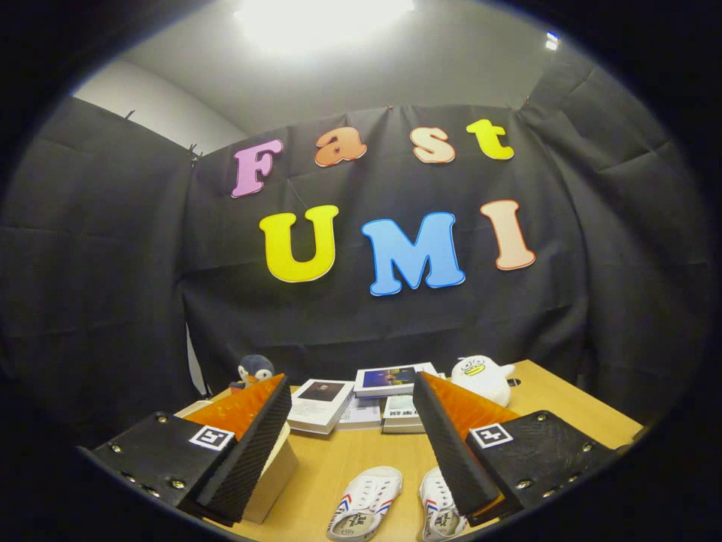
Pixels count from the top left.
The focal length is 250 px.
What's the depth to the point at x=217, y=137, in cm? It's 167.0 centimeters away.
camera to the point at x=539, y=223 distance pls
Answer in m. I'd estimate 0.810 meters.
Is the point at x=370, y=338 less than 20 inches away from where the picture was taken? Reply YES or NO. NO
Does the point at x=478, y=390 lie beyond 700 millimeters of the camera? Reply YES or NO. NO
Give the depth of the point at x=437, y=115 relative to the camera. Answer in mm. It's about 949 millimeters away.
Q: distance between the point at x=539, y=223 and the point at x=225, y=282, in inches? Around 55.4 inches.
